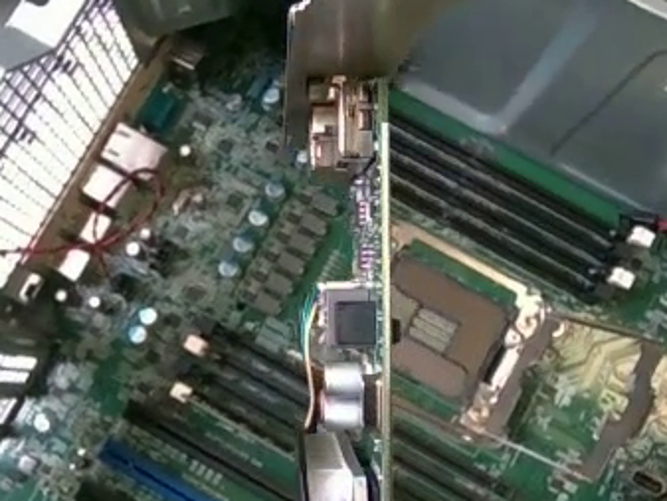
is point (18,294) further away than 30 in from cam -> No
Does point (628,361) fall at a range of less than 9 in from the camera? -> No
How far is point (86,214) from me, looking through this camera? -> 13.3 in
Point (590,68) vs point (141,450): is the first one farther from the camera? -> No
